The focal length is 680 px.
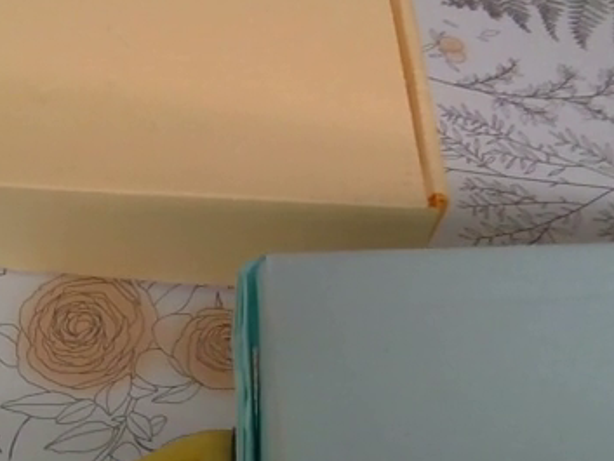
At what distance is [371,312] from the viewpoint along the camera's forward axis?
7.5cm

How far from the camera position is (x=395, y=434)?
0.211ft

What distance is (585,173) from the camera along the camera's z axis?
26.5cm

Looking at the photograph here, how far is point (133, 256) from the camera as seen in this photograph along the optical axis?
19.7 cm

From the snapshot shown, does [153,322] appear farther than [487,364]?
Yes

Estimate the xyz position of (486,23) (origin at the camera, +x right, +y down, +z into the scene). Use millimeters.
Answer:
(80, -93, 308)

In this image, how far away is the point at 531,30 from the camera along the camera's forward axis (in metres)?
0.31

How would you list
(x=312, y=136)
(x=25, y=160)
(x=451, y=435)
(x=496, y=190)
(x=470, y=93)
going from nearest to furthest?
(x=451, y=435)
(x=25, y=160)
(x=312, y=136)
(x=496, y=190)
(x=470, y=93)

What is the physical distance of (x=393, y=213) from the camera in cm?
18.7

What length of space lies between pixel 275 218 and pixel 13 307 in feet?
0.28

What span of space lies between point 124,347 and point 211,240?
4.1 centimetres

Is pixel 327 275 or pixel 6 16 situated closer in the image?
pixel 327 275

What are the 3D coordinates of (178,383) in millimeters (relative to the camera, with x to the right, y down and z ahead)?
(-37, 44, 192)

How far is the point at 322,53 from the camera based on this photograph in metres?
0.22

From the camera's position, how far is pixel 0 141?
0.18m

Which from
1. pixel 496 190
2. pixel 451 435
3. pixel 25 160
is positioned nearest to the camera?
pixel 451 435

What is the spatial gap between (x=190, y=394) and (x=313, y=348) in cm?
12.9

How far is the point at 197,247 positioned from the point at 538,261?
128mm

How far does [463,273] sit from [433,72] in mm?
220

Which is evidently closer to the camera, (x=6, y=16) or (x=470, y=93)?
(x=6, y=16)

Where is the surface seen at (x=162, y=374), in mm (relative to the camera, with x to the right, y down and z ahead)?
(-42, 41, 192)

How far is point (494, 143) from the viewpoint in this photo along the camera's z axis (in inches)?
10.47

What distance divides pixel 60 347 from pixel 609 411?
0.528 ft
